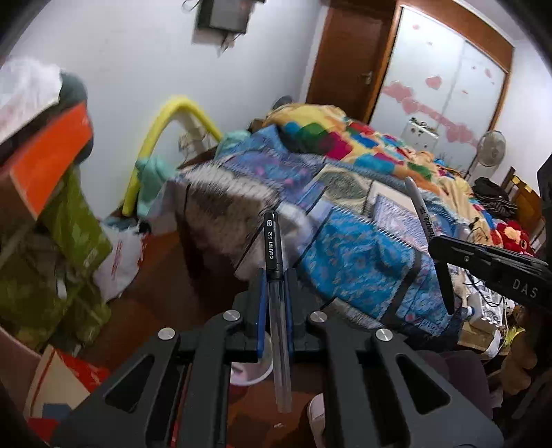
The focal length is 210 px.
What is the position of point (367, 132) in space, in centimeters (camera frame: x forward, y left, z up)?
(103.9, -51.2, 50.4)

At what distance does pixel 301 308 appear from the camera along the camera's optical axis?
0.08 metres

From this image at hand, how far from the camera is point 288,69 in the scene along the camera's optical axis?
1.91 m

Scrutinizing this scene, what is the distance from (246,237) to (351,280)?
244 millimetres

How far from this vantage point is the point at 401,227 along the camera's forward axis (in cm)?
50.3

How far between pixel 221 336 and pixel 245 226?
14.82 inches

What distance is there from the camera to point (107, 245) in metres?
0.42

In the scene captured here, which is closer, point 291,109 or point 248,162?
point 248,162

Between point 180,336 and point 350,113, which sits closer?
point 180,336

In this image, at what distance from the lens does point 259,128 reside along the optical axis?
1790 millimetres

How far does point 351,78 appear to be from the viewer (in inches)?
87.69

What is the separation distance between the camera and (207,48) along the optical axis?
863 mm

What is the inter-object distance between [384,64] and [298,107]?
1.56 metres

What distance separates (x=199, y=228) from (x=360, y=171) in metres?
0.59

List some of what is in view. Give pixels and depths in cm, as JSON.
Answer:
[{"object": "bed", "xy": [362, 248], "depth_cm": 44.1}, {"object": "pen", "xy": [276, 276], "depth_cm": 10.9}]

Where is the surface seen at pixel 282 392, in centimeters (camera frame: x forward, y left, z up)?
(8.4, -0.3, -8.8)

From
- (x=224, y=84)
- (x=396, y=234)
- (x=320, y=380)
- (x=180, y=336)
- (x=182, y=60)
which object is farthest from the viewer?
(x=224, y=84)

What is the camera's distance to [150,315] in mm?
622
